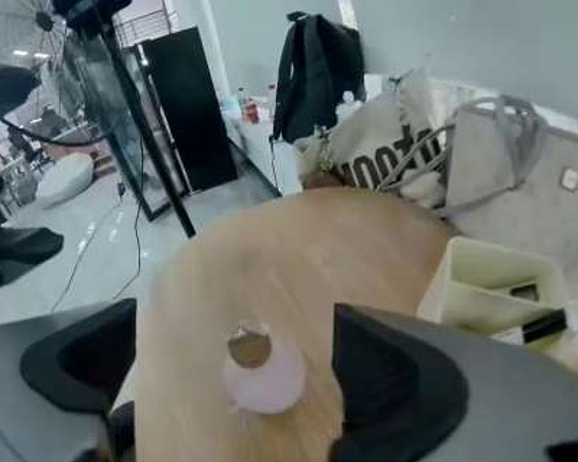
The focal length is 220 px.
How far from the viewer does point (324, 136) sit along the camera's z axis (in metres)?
0.422

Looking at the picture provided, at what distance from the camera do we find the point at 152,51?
2.695 ft

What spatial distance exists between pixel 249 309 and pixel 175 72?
1374mm

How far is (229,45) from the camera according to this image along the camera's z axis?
1401 mm

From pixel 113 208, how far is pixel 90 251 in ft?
1.895

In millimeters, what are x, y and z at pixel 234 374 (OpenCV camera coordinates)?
(-52, 160, 219)

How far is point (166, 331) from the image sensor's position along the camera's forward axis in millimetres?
255

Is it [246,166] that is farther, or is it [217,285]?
[246,166]

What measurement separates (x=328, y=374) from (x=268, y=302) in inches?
4.47

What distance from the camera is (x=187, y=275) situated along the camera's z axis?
0.327 metres

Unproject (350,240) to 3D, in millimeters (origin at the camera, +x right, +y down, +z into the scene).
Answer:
(97, 16, 353)

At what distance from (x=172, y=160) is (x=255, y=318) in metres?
1.423

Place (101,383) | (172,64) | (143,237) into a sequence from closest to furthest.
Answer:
(101,383), (172,64), (143,237)

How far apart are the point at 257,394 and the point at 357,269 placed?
0.200 metres

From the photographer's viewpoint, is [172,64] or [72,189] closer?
[172,64]

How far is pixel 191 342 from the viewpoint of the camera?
24.5 cm

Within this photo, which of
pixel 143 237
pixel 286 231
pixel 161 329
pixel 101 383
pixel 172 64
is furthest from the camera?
pixel 143 237

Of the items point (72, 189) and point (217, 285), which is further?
point (72, 189)

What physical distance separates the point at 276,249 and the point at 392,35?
65.1cm

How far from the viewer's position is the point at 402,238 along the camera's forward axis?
0.341 meters

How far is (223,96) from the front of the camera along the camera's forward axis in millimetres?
1922

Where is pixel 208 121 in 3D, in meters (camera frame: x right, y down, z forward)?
(-0.508, -0.715, 1.249)

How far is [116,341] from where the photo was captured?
57 millimetres
